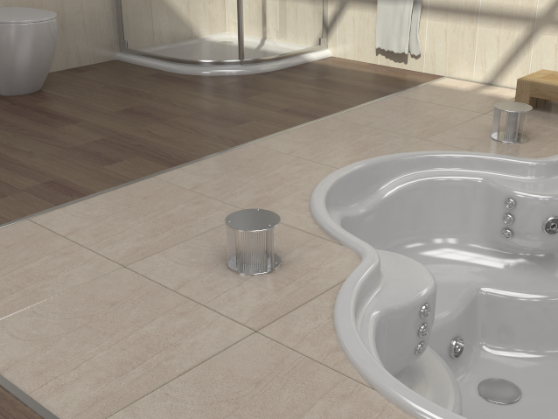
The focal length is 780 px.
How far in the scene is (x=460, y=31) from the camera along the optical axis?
401 centimetres

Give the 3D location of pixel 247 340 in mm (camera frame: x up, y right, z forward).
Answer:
(-302, -71, 1781)

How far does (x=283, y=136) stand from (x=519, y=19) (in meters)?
1.44

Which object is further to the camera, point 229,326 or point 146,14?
point 146,14

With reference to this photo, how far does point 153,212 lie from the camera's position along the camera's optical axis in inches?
97.3

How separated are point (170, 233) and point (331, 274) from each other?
53cm

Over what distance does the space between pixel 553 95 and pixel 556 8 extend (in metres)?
0.50

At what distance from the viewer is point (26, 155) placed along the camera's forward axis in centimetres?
300

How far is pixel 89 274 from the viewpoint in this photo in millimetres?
2090

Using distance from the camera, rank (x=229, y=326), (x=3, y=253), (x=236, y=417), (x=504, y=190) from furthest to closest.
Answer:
(x=504, y=190)
(x=3, y=253)
(x=229, y=326)
(x=236, y=417)

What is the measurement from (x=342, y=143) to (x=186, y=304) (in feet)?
4.50

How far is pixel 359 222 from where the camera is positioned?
9.19 ft

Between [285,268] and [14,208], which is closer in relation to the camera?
[285,268]

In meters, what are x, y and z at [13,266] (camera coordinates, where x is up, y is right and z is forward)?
(-0.16, -0.73, 2.14)

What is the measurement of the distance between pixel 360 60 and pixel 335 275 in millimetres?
2662

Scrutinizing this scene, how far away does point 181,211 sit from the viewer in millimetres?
2485

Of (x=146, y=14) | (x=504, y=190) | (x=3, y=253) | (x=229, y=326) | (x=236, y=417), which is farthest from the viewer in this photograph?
(x=146, y=14)

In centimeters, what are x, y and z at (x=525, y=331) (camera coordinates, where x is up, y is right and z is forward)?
(-44, 90, 281)

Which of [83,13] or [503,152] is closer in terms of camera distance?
[503,152]

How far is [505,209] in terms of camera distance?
280 centimetres

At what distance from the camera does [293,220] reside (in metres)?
2.41

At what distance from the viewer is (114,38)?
4.54 m

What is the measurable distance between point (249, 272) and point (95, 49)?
9.18 feet
